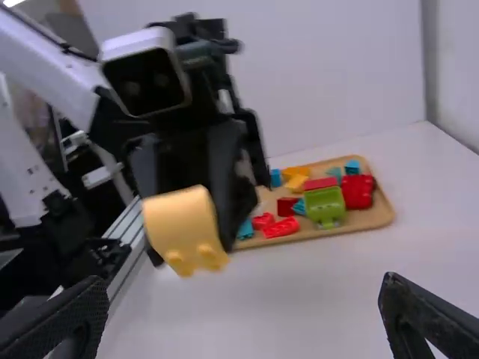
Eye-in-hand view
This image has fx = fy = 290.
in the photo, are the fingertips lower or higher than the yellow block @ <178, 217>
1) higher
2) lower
2) lower
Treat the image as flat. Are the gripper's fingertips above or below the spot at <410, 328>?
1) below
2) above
2) above
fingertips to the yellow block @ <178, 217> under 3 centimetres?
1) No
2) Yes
1) No
